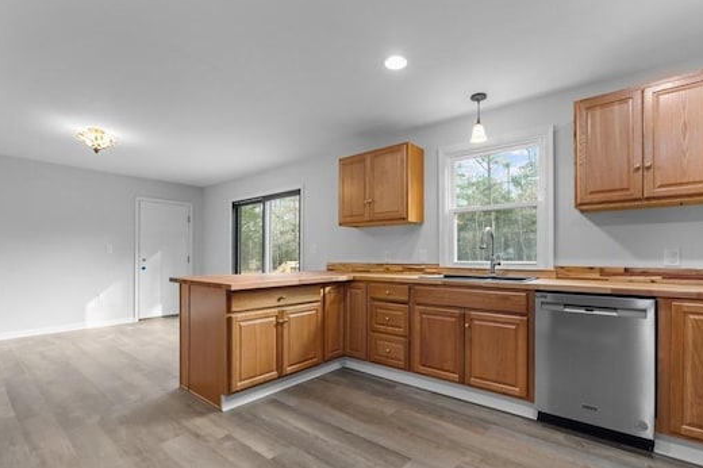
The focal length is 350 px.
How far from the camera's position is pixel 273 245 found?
546 centimetres

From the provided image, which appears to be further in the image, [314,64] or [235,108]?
[235,108]

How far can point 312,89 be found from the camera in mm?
2859

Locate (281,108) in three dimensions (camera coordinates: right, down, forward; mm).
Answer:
(-626, -1128, 3228)

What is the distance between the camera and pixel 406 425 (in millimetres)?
2174

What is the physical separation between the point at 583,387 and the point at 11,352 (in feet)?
18.2

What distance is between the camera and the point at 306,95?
2960 mm

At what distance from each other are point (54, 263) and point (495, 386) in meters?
5.81

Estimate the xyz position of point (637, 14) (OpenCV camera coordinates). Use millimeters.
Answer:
(1553, -1186, 1875)

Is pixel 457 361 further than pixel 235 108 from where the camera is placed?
No

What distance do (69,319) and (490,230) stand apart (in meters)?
5.76

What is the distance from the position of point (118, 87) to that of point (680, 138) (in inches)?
155

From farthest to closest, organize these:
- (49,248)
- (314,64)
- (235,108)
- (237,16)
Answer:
(49,248) > (235,108) > (314,64) > (237,16)

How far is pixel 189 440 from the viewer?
2.04 m

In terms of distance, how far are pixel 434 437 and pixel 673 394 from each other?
1.31m

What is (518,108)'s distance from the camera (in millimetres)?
2963

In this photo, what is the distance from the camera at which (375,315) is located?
10.1 ft

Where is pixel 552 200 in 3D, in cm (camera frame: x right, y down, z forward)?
(161, -26, 273)

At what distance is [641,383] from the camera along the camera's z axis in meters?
1.84

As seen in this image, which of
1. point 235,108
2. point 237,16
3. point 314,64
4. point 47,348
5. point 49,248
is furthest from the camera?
point 49,248

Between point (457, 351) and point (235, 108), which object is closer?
point (457, 351)

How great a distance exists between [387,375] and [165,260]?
15.7 ft

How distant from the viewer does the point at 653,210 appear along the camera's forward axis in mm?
2321
